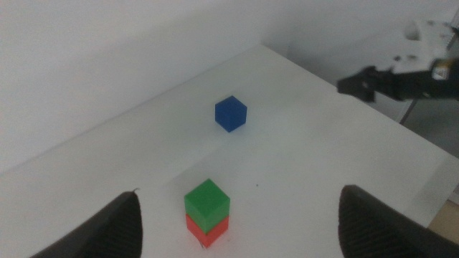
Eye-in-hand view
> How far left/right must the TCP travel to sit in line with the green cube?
About 1.5 inches left, I think.
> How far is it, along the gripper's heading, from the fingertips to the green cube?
12.2 inches along the approach axis.
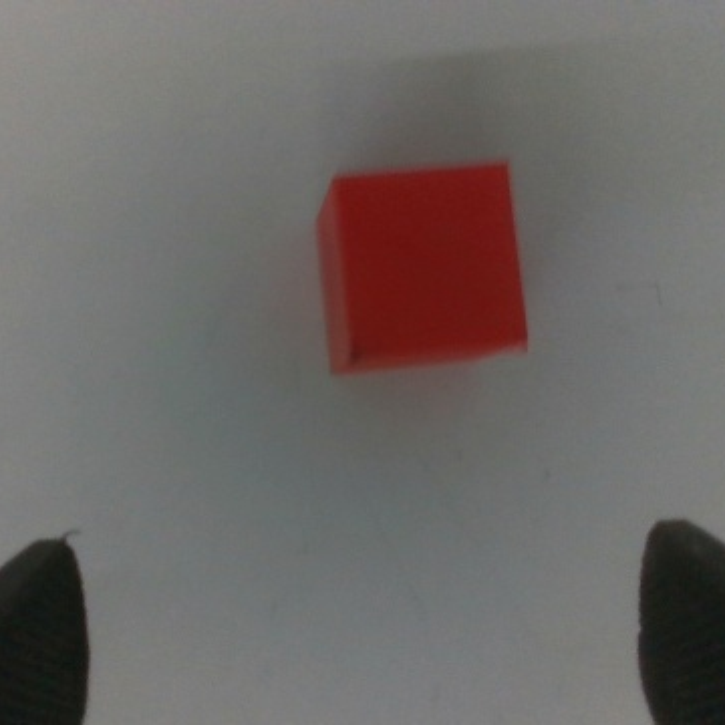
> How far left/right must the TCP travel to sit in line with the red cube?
About 0.8 inches right, I think.
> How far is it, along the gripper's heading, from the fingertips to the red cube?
5.4 inches along the approach axis.
